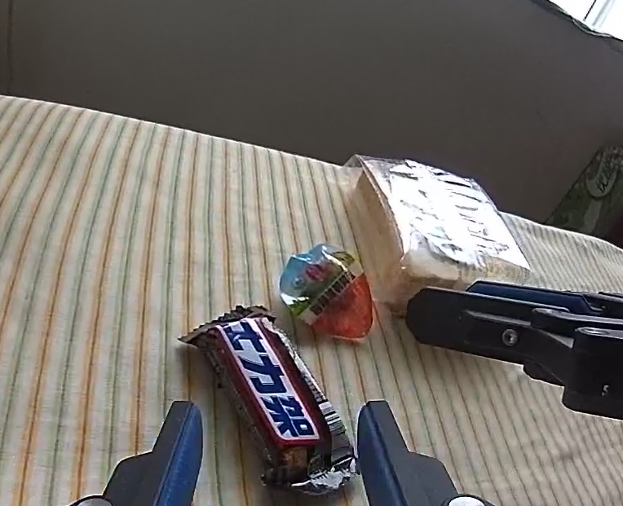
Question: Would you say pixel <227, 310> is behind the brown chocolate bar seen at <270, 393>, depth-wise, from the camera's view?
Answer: yes

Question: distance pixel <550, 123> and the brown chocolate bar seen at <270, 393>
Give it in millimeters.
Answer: Approximately 835 millimeters.

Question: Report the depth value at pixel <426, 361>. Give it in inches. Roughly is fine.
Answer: I'd say 9 inches.

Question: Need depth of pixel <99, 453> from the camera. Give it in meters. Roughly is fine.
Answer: 0.15 meters.

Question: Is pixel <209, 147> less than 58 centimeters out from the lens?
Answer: yes

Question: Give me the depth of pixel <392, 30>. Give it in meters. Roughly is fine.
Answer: Roughly 0.66 meters.

